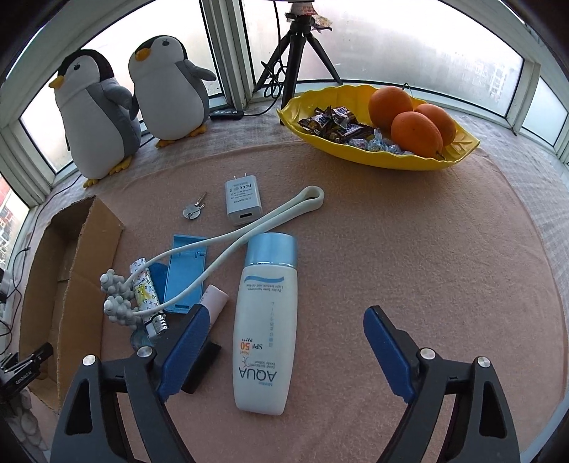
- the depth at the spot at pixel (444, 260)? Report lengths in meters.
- It's about 0.183 m away.
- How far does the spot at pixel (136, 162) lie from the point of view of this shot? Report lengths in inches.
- The camera is 12.9 in from the spot at pixel (136, 162).
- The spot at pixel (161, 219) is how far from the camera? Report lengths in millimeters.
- 241 mm or so.
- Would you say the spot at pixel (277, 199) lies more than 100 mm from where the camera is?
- yes
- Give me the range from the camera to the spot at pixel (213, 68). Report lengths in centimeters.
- About 31.1 cm from the camera.
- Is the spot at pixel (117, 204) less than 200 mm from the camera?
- no
